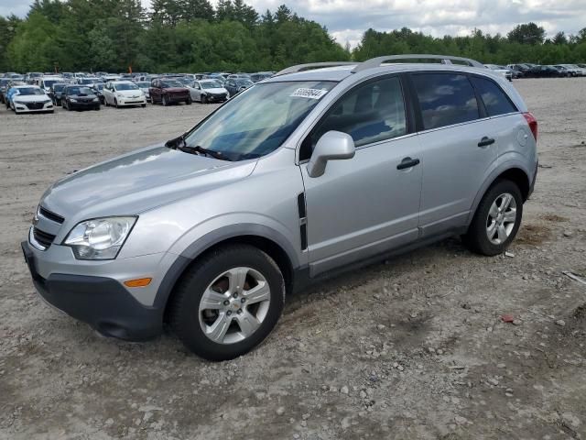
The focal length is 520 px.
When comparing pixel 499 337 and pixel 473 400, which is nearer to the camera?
pixel 473 400

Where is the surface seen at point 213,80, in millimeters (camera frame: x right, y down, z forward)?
(-4893, -8626, 32344)

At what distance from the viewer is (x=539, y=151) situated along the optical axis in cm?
1071

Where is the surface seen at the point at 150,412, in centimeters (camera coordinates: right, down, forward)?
(-79, 107, 291)

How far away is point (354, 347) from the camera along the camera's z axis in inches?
138

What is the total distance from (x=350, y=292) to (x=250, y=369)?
131 cm

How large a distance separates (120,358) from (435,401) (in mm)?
2010

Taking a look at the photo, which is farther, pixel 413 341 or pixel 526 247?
pixel 526 247

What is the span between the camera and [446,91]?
14.6 feet

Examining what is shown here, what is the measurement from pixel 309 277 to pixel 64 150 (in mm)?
11033

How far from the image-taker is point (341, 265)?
382 cm

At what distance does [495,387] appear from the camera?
3031mm

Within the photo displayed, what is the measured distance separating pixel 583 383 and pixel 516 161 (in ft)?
7.62

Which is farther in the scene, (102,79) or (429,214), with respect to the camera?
(102,79)

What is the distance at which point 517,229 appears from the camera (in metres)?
5.12

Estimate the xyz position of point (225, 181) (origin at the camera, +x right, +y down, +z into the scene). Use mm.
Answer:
(-420, -243, 3264)

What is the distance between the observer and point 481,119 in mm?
4621

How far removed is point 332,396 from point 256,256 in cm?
95

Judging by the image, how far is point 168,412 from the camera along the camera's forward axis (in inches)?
114

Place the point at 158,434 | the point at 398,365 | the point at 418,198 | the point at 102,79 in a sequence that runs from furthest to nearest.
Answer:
the point at 102,79
the point at 418,198
the point at 398,365
the point at 158,434

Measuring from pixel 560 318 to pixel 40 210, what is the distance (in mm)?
3718

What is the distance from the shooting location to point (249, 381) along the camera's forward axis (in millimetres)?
3176

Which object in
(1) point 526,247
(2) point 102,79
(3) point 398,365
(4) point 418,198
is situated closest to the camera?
(3) point 398,365
